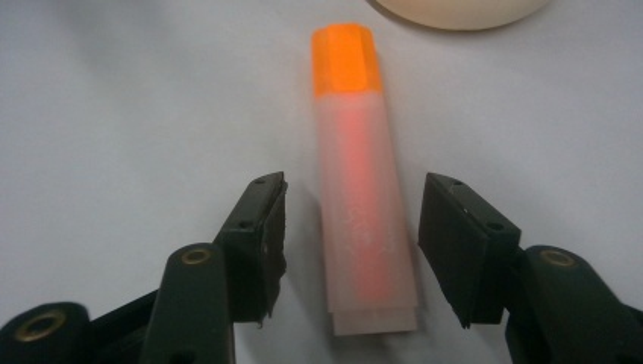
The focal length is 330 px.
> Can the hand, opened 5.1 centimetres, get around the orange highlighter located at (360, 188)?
Yes
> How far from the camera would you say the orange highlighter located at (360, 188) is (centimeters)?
About 10.5 centimetres
